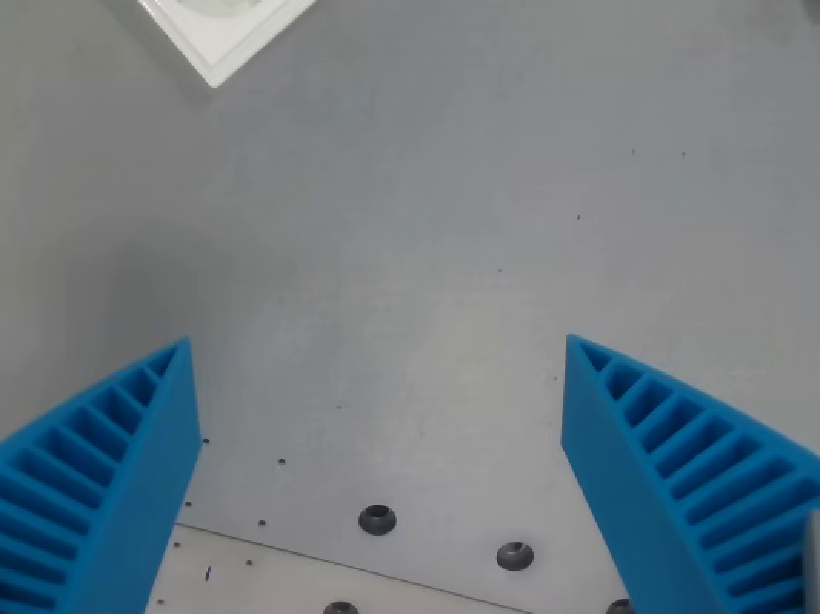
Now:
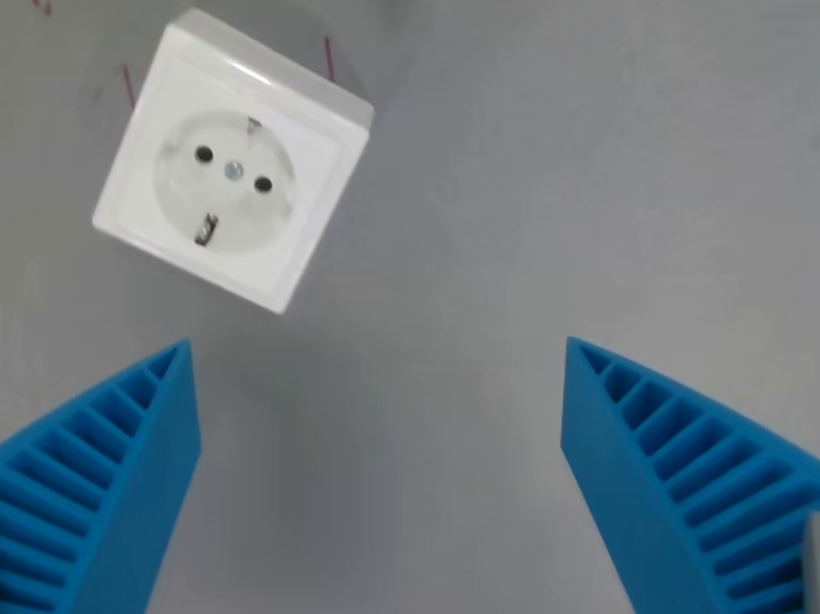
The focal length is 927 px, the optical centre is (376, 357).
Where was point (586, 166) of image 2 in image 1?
[505, 94]
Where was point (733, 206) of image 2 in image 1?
[599, 180]
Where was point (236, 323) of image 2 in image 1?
[162, 96]
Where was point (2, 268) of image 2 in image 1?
out of view
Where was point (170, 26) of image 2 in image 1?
out of view
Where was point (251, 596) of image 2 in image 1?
[71, 351]
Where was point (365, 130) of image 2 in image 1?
out of view
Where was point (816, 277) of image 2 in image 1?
[636, 266]
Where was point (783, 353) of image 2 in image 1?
[588, 318]
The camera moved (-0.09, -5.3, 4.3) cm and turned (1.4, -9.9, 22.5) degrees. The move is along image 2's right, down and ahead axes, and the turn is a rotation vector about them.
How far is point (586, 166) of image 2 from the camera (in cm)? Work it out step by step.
In image 1: (505, 94)
Lens distortion: small
With the camera's turn undone = (505, 94) rotated by (-1.4, 9.9, -22.5) degrees = (557, 49)
Shift in y = 49 - 166 = -117 px
Pixels from centre = 49 - 357 = -308 px
Depth = (focal length · move down - pixels from centre · move ahead) / shift = (927 · (-5.3) - (-308) · 4.3) / (-117) = (-4913.1 - (-1324.4)) / (-117) = -3588.7 / (-117) = 30.7 cm
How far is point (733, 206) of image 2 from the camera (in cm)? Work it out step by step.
In image 1: (599, 180)
Lens distortion: small
With the camera's turn undone = (599, 180) rotated by (-1.4, 9.9, -22.5) degrees = (685, 87)
Shift in y = 87 - 206 = -119 px
Pixels from centre = 87 - 357 = -270 px
Depth = (focal length · move down - pixels from centre · move ahead) / shift = (927 · (-5.3) - (-270) · 4.3) / (-119) = (-4913.1 - (-1161)) / (-119) = -3752.1 / (-119) = 31.5 cm
